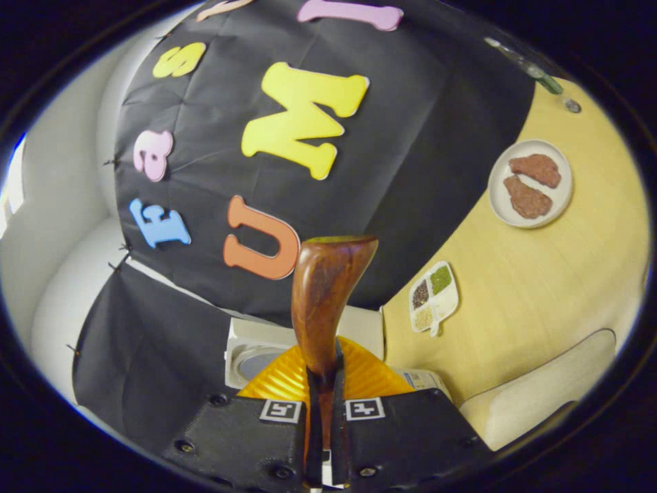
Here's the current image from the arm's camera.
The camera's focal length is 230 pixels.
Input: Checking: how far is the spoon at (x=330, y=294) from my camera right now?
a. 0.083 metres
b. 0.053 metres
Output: a.
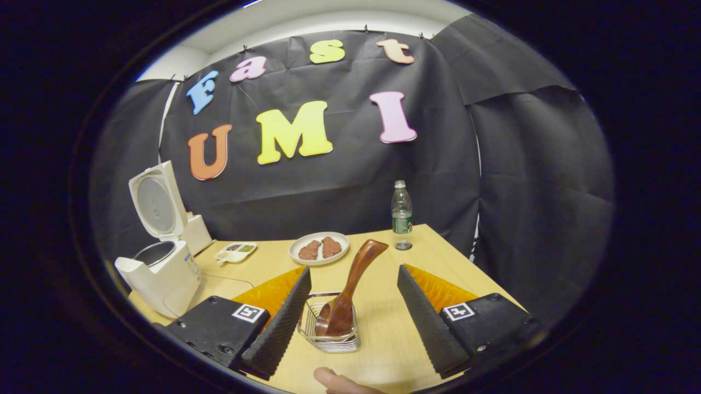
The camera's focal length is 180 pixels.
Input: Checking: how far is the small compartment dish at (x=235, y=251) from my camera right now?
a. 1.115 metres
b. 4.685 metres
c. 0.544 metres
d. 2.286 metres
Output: c.
